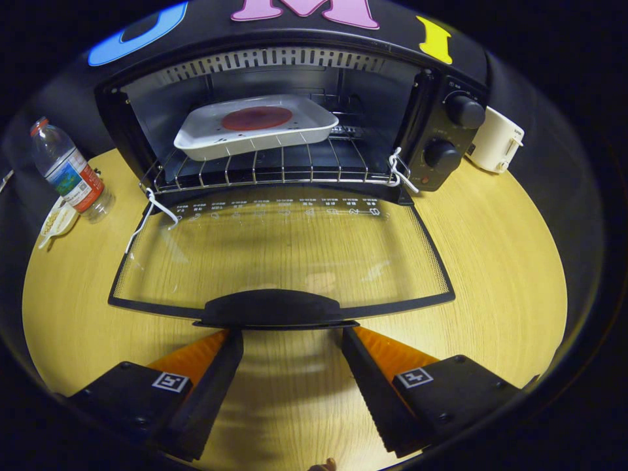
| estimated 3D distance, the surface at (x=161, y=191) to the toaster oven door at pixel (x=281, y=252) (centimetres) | 13.4 |
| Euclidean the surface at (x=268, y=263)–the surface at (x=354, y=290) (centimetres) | 7.3 |
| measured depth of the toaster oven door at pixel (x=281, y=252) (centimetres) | 17.3 |
